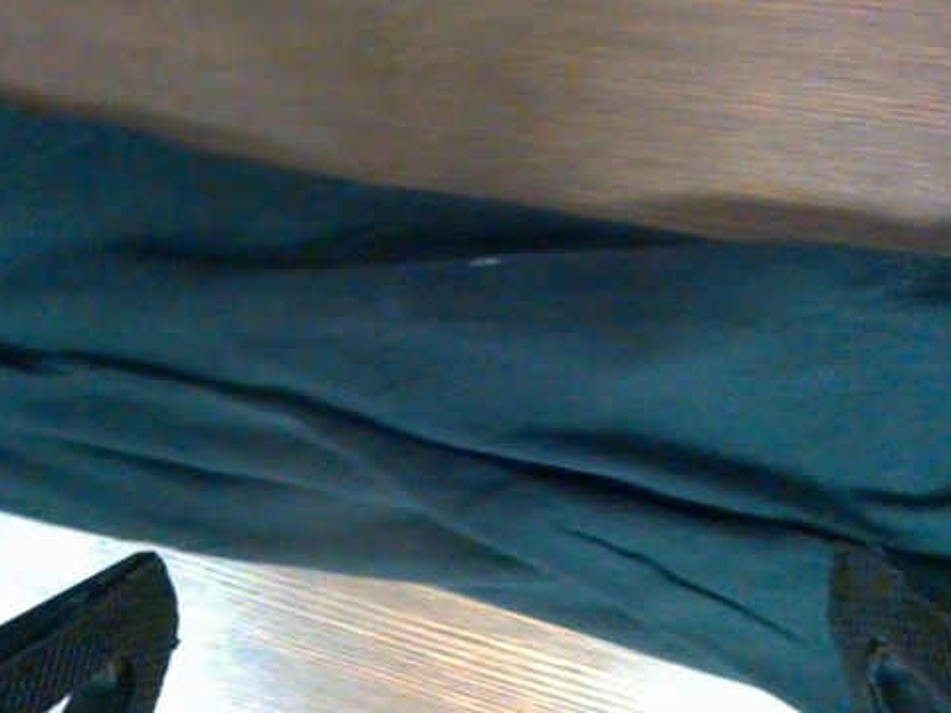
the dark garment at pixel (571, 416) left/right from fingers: Right: 2.4 centimeters.
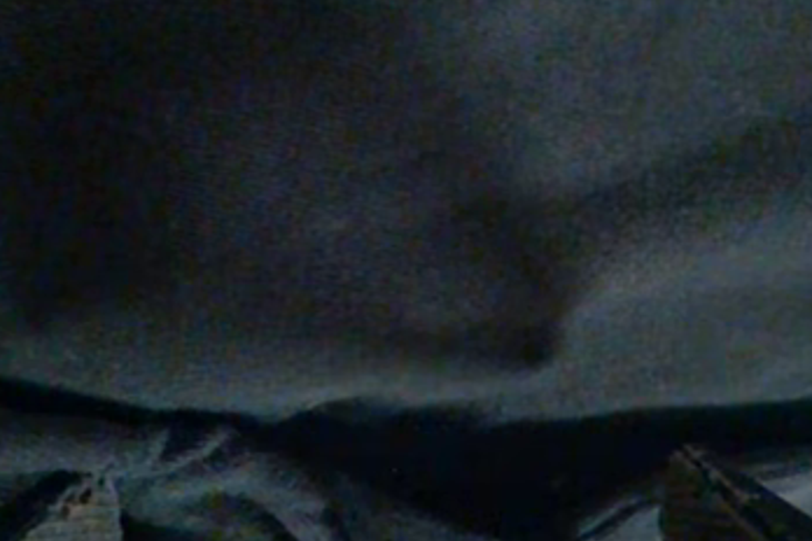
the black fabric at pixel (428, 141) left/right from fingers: Right: 0.5 centimeters.
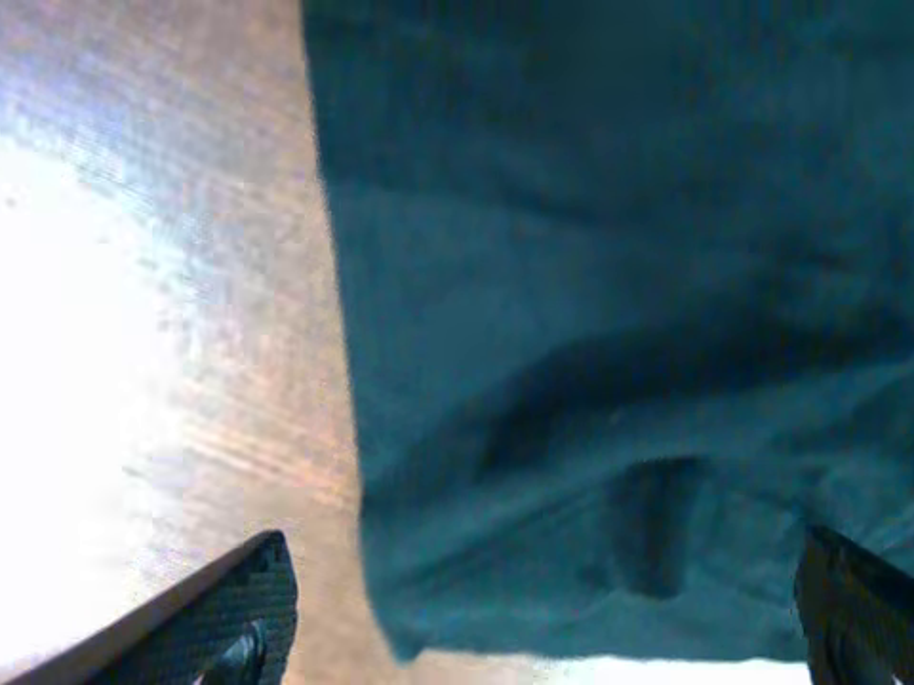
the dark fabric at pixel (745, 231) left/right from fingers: Right: 3.9 centimeters.
